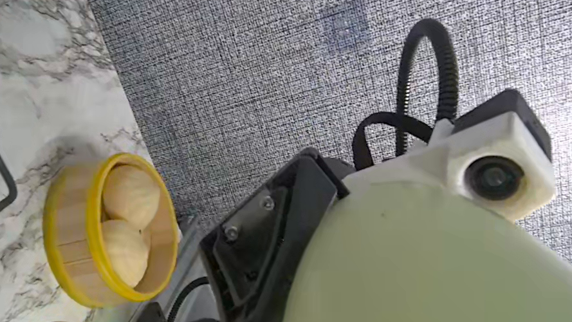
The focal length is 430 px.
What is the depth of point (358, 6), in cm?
61.5
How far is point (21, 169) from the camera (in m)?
0.44
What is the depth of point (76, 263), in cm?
43.7
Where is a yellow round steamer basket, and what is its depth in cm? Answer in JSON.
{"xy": [80, 263], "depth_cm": 43.6}
